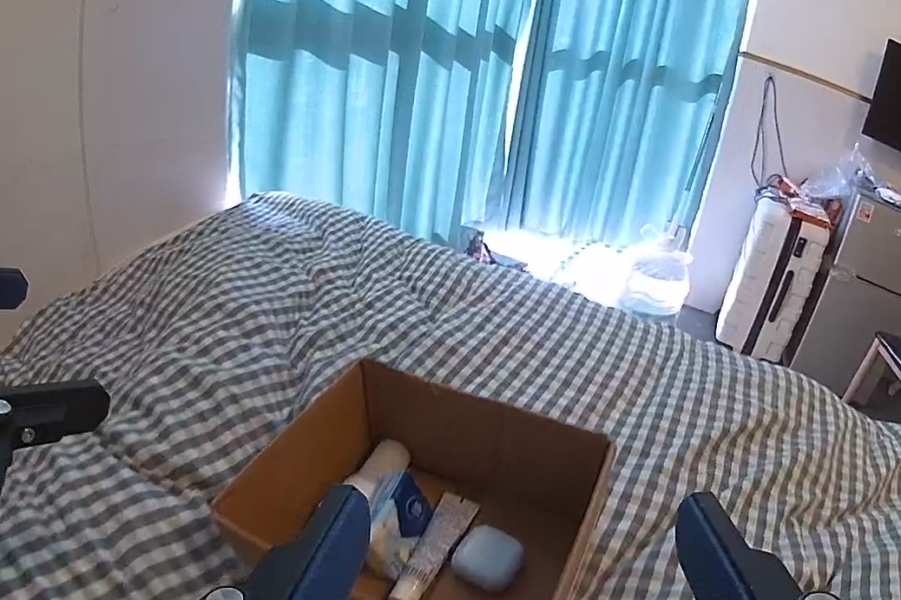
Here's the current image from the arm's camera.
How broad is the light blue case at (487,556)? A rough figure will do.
49 millimetres

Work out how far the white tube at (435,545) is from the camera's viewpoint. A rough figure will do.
395 millimetres

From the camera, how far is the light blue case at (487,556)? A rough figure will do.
381 millimetres

